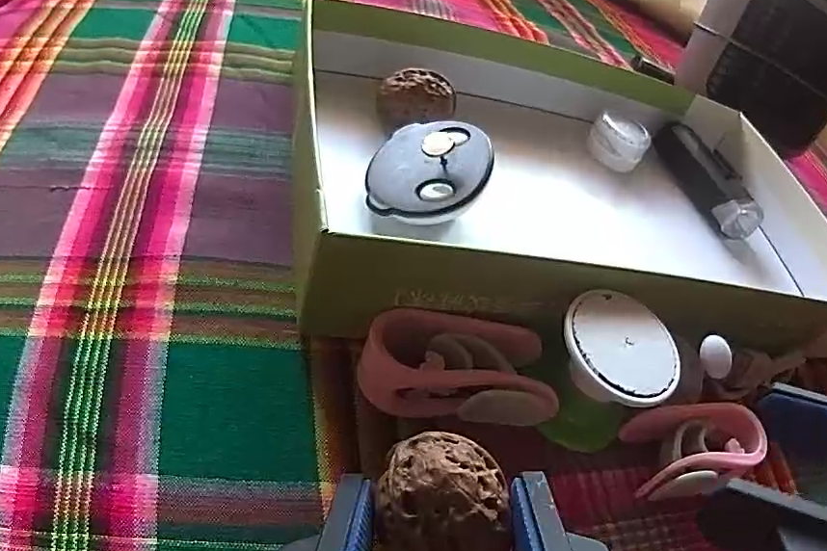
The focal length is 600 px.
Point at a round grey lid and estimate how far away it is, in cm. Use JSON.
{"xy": [431, 168], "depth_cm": 17.7}
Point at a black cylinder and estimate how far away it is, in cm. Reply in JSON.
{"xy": [706, 177], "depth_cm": 25.6}
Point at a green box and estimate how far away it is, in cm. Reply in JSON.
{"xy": [537, 283], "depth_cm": 14.5}
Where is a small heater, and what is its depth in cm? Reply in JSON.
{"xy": [778, 52], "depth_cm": 30.0}
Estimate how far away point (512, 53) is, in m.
0.242
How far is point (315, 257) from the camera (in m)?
0.127
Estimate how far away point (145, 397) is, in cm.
12.7
